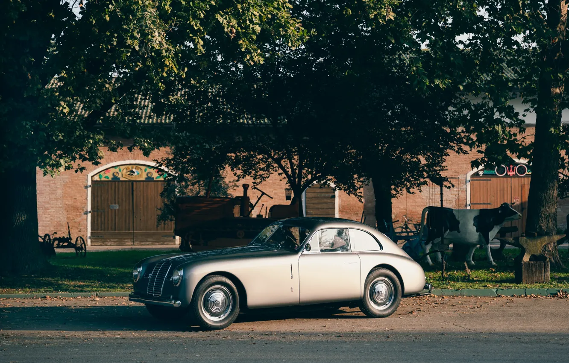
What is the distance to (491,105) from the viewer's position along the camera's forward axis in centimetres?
2508

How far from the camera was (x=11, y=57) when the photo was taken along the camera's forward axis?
497 inches

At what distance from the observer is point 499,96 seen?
45.0 feet

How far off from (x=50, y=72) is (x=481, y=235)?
10.2 metres

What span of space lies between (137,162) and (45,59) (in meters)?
13.6

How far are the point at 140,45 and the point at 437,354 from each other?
8.71m

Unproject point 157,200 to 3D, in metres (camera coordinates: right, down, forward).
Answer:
(-5.24, 0.80, 27.41)

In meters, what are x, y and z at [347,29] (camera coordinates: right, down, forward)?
(1.47, -3.53, 15.34)

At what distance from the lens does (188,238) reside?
17.7m

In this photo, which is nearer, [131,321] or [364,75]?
[131,321]

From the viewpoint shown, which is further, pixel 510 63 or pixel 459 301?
pixel 510 63

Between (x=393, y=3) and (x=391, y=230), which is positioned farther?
(x=391, y=230)

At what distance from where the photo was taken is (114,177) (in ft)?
89.7

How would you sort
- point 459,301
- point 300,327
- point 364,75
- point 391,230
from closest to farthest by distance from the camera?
point 300,327, point 459,301, point 364,75, point 391,230

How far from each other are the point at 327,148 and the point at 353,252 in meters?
7.00

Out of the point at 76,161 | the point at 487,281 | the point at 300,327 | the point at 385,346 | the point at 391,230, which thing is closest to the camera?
the point at 385,346

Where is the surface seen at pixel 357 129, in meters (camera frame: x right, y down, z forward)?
(1.73, -1.23, 15.64)

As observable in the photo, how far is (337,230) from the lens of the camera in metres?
9.26

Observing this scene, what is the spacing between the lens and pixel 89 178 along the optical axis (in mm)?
27109

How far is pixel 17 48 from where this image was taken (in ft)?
43.0

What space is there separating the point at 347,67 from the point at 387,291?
25.7 ft

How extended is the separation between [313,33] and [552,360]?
30.3ft

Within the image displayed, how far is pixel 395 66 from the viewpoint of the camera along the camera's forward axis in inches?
650
